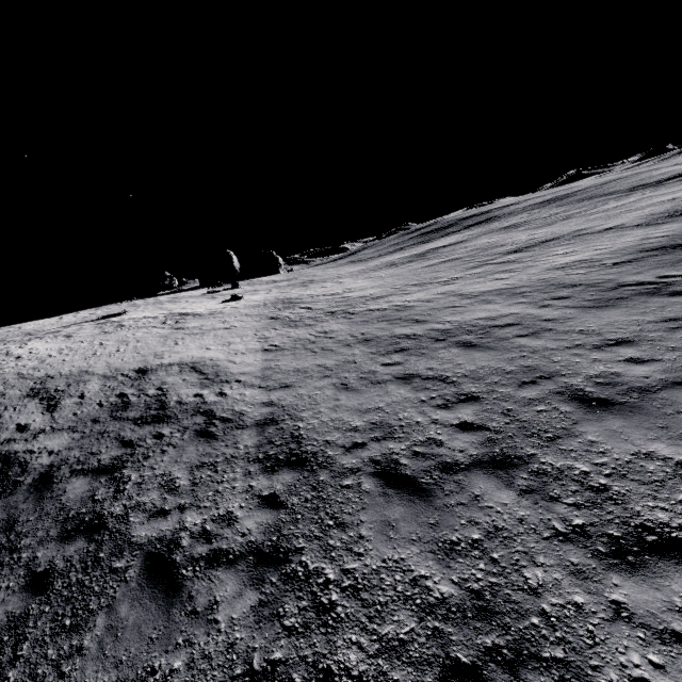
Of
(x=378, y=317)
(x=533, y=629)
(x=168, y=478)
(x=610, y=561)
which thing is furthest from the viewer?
(x=378, y=317)

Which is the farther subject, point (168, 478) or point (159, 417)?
point (159, 417)

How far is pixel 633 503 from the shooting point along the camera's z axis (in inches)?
177

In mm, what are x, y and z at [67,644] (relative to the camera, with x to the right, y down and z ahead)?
(-3839, 4258, 4789)

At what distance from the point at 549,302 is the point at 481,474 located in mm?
9261

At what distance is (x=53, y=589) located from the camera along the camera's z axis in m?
5.68

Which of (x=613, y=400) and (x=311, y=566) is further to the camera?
(x=613, y=400)

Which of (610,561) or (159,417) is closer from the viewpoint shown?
(610,561)

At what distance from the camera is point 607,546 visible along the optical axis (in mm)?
4109

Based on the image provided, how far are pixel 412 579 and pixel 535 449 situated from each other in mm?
3087

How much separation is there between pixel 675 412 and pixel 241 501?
7.86 m

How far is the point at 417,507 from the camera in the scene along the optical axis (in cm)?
541

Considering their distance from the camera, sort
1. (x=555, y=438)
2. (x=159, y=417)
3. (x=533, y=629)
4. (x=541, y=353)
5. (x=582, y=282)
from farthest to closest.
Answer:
(x=582, y=282), (x=159, y=417), (x=541, y=353), (x=555, y=438), (x=533, y=629)

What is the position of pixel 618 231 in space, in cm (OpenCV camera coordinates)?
(1697, -668, 2084)

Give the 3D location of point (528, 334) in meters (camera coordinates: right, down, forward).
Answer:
(5.63, -0.21, 10.27)

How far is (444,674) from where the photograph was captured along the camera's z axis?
342cm

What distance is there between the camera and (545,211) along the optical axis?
4731 centimetres

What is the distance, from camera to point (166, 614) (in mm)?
4832

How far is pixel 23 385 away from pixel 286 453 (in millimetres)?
15170

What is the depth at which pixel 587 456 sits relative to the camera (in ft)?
17.8

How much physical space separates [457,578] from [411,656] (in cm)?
102

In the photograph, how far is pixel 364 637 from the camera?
392 cm

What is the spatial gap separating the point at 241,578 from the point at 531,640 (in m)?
3.81
